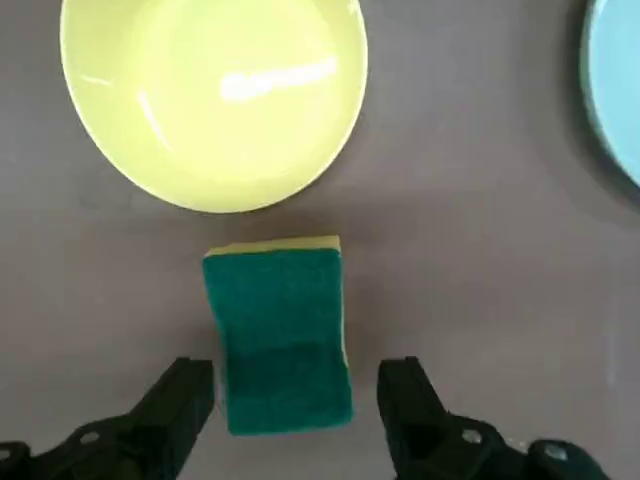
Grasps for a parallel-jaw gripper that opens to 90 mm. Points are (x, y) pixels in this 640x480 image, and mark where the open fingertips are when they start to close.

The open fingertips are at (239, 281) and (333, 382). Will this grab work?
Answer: No

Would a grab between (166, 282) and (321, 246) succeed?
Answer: No

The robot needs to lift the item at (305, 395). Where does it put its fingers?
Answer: [[208, 331], [362, 320]]

